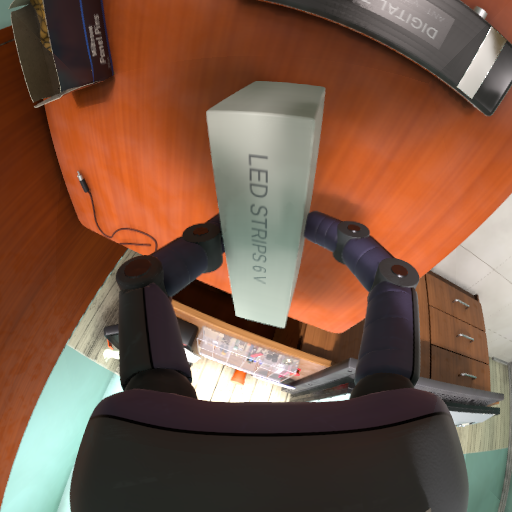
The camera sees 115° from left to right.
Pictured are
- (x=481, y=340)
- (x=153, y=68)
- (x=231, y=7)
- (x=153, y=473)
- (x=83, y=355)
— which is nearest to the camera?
(x=153, y=473)

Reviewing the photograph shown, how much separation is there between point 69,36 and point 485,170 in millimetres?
325

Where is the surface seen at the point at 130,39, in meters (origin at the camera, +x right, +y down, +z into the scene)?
(-0.099, -0.171, 0.132)

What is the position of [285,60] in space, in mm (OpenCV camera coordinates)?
(19, -126, 130)

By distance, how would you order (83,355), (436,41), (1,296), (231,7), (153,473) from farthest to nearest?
(83,355), (1,296), (231,7), (436,41), (153,473)

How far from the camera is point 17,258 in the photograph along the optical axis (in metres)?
0.260

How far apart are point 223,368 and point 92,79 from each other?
3.173 feet

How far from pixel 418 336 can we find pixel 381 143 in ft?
0.465

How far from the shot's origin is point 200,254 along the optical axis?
0.105 m

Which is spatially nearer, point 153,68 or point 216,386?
point 153,68

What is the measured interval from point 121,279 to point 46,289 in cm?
42.3

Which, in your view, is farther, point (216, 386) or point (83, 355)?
point (216, 386)

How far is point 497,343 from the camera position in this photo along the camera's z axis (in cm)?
125.5

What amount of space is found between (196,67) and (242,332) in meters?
0.557

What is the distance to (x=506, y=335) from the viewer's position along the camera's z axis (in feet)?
3.793

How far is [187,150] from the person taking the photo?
0.208 m

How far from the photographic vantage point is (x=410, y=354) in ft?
0.190

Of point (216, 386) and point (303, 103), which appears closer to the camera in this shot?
point (303, 103)

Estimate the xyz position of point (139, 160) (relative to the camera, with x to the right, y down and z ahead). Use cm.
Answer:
(-12.0, -9.8, 23.1)

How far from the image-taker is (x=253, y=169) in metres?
0.080

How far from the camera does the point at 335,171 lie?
0.183 m

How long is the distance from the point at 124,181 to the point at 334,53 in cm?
25.1

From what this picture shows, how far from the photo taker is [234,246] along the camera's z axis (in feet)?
0.370
